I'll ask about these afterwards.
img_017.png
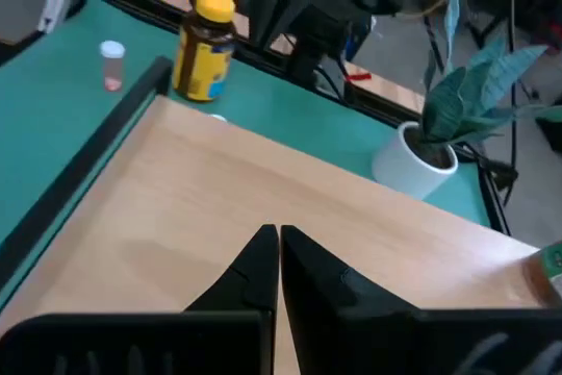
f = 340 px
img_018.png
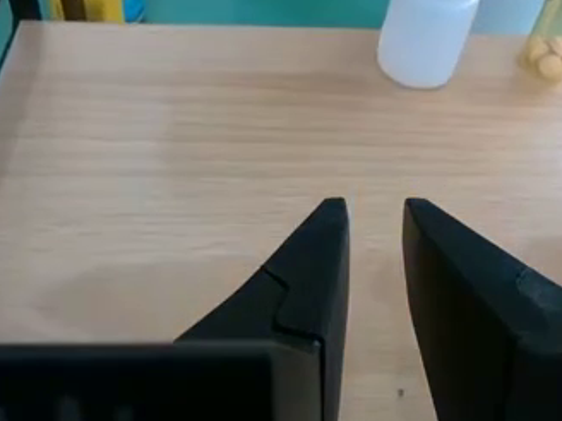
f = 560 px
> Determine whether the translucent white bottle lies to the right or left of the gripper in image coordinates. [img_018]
right
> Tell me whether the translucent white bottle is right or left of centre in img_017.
left
